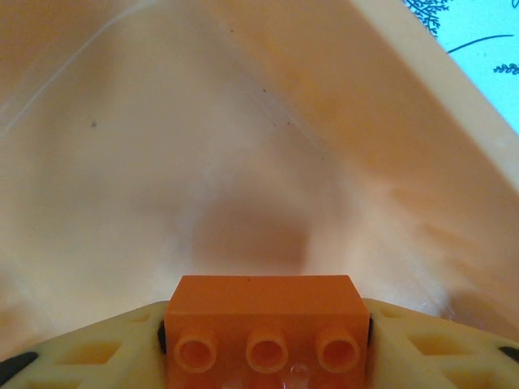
Question: In tool terms, how much left/right and up/down until the tool tip points at the orange tub at (244, 121)?
Answer: 0.7cm to the left; 4.7cm up

Question: Along the gripper's forward direction, how far do the fingertips have left to the orange tub at (244, 121)?
Answer: Around 4.3cm

